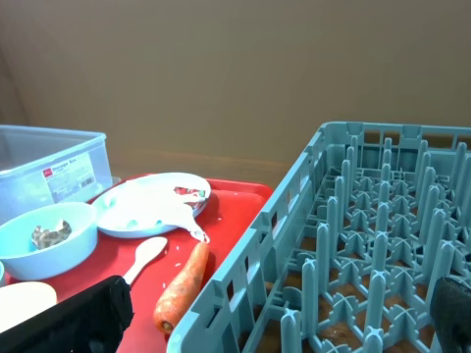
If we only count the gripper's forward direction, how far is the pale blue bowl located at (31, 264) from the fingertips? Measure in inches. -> 8.0 in.
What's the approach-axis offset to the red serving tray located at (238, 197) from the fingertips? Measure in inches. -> 15.7 in.
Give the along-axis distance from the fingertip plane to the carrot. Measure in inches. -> 6.3 in.
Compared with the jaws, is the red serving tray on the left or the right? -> Left.
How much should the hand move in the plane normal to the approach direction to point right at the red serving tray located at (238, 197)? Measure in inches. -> Left 2.9 in, down 7.3 in.
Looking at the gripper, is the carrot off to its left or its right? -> Left.
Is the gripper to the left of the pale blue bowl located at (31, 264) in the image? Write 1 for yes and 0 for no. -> 0
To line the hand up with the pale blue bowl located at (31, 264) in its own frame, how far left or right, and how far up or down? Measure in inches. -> Left 10.9 in, down 6.5 in.
